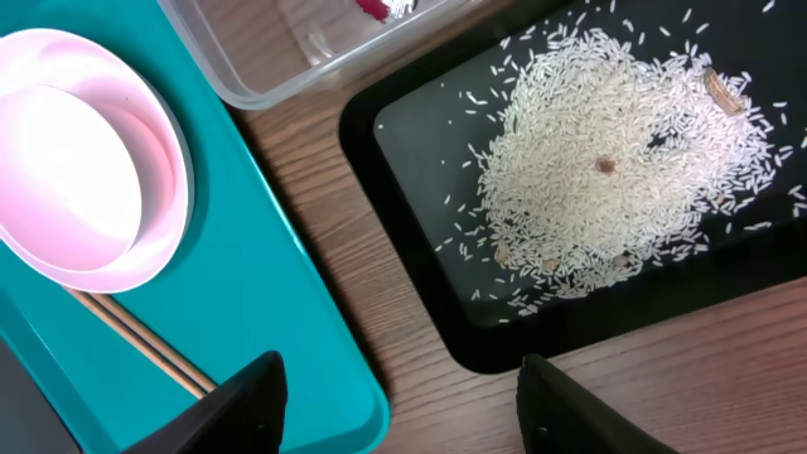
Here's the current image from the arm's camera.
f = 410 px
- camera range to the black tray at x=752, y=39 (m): 0.218
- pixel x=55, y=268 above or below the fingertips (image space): above
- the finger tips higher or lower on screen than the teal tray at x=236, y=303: lower
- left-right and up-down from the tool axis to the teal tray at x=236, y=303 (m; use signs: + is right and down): [-0.130, +0.118]
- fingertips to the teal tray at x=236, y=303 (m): 0.261
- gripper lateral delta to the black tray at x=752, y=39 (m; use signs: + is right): +0.188
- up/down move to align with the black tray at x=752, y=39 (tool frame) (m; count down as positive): -0.071
